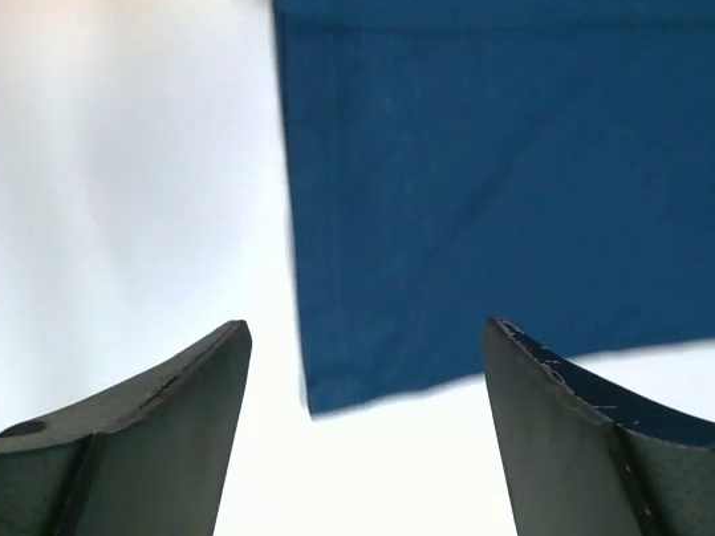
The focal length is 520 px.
[request] What's the as-the-crow-flies distance from the spot at (690, 117) to the spot at (557, 362)?
[A] 56.2 cm
[B] 27.4 cm
[reply] B
[request] Estimate how far from the lens the spot at (149, 230) is.
[A] 5.3 cm
[B] 26.0 cm
[C] 15.3 cm
[D] 9.0 cm
[reply] B
[request] For my depth test, please say which of the spot at (690, 117) and the spot at (557, 362) is the farther object.
[A] the spot at (690, 117)
[B] the spot at (557, 362)
[reply] A
[request] Between the spot at (182, 396) and the spot at (506, 70), how much farther out is the latter?
[A] 49.4 cm
[B] 82.8 cm
[C] 17.6 cm
[D] 29.5 cm
[reply] C
[request] Work out how far the spot at (149, 230) is from the spot at (182, 396).
[A] 18.1 cm
[B] 8.4 cm
[reply] A
[request] i need the depth for the spot at (361, 292)
[A] 28.5 cm
[B] 44.0 cm
[C] 67.8 cm
[D] 104.7 cm
[reply] A
[request] Distance of the spot at (227, 104) from camera < 20 cm?
[A] No
[B] Yes
[reply] A
